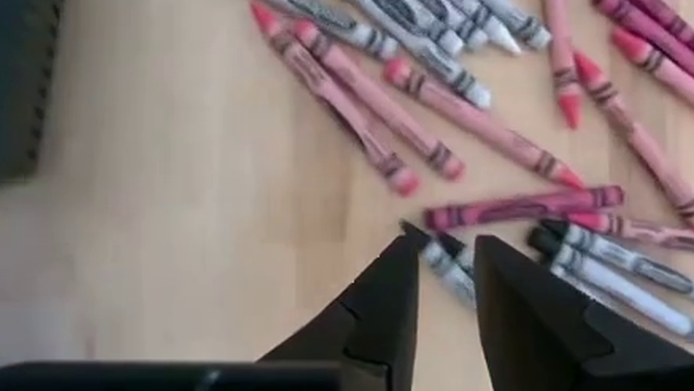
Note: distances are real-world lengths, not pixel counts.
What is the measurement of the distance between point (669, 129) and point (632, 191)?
0.108 ft

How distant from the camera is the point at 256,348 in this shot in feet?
0.620

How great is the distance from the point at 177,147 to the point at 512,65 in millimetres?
132

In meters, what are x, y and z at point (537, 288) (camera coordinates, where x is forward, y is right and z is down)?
(0.078, 0.030, 0.014)

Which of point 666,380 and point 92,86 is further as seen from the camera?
point 92,86

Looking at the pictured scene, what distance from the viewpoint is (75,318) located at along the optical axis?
185 millimetres

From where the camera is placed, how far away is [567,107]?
0.199 m

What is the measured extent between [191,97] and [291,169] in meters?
0.044

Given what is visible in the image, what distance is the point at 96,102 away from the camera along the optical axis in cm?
18.9

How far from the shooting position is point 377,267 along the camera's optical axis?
8.9cm

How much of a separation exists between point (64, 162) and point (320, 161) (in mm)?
87

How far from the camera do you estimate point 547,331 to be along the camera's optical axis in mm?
71

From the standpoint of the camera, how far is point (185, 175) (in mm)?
190

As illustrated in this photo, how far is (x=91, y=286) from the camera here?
0.186 metres

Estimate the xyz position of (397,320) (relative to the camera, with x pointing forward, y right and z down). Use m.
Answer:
(0.070, 0.007, 0.017)

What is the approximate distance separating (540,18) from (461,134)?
0.203 ft

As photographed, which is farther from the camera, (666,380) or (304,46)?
(304,46)

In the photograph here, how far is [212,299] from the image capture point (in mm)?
189

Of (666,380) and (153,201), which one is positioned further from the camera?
(153,201)

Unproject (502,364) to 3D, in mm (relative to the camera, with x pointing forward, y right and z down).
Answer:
(92, 28, 30)

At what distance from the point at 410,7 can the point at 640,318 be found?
0.500 ft
